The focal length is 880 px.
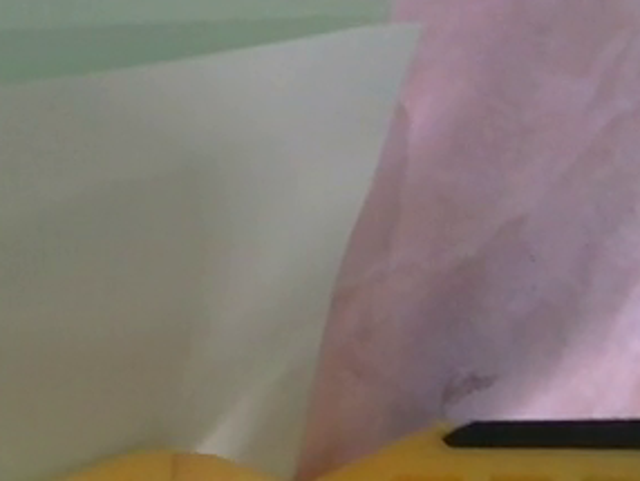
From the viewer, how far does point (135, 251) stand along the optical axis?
0.08 meters

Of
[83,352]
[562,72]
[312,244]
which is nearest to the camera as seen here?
[83,352]

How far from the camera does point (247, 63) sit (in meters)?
0.09

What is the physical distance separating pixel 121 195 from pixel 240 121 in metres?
0.01

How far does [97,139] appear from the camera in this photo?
75 millimetres

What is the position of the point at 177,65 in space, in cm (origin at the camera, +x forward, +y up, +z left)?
(7.8, 1.6, 1.3)

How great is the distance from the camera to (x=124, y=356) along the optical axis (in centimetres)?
8.8

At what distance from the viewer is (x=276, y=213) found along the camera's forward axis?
0.10 m

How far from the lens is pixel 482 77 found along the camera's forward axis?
0.377ft

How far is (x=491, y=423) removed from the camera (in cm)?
11.4

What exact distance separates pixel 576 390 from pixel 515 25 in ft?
0.31

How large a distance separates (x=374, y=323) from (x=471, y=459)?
23mm

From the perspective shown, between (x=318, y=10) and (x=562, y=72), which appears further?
(x=562, y=72)

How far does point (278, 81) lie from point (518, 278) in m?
0.07

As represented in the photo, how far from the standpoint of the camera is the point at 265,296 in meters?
0.10

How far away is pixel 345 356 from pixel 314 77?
4.3cm

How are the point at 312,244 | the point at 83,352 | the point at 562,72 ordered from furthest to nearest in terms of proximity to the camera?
1. the point at 562,72
2. the point at 312,244
3. the point at 83,352

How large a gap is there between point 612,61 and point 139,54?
0.282 feet

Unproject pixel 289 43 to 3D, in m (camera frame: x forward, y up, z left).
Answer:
(0.088, 0.020, 0.003)

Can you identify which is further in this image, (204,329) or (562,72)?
(562,72)

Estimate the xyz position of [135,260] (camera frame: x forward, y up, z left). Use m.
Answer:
(0.084, -0.002, 0.018)

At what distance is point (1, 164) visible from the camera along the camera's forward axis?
0.228ft

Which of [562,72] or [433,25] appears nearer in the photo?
[433,25]
